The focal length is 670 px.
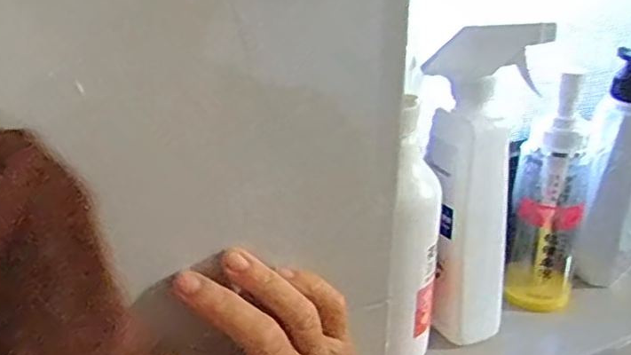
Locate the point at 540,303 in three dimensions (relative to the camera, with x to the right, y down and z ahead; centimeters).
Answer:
(19.2, 10.7, 56.8)

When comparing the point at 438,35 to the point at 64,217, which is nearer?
the point at 64,217

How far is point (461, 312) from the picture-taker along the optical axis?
20.70 inches

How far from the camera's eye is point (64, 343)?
270mm

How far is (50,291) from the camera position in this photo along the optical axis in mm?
266

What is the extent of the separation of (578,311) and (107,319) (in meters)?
0.426

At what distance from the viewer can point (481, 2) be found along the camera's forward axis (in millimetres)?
679

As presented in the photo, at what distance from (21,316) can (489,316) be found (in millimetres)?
369

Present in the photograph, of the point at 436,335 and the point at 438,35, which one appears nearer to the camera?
the point at 436,335

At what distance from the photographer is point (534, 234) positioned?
0.542 meters

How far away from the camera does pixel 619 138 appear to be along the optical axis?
54.0 cm

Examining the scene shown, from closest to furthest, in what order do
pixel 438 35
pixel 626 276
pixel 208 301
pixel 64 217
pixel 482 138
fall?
pixel 64 217
pixel 208 301
pixel 482 138
pixel 626 276
pixel 438 35

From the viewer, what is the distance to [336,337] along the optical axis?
35.8 cm

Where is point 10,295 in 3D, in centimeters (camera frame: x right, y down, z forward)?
(-11.8, 4.6, 25.8)

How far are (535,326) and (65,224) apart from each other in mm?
411

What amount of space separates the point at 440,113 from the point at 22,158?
0.310 m

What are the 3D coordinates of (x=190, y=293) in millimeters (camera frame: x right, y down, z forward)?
(-60, 55, 320)

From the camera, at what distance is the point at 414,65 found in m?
0.450

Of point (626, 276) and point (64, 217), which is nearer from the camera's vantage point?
point (64, 217)

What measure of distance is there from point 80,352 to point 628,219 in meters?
0.461

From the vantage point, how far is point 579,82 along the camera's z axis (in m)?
0.499

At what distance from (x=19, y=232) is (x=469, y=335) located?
377 mm

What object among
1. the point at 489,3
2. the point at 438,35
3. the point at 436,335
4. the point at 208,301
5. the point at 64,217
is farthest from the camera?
the point at 438,35
